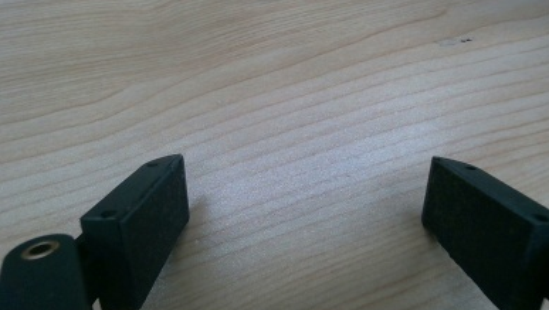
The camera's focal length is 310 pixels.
* **viewer distance to the spot at x=334, y=220 (inches):** 4.3
* **the spot at x=301, y=20 z distance from camera (inches):** 6.5
* **nearer of the spot at x=234, y=67 and the spot at x=169, y=142:** spot at x=169, y=142
* **the spot at x=317, y=62 / the spot at x=234, y=67 distance (inches):** 1.6
* **the spot at x=314, y=116 to the spot at x=301, y=20 dist (inches):** 2.5
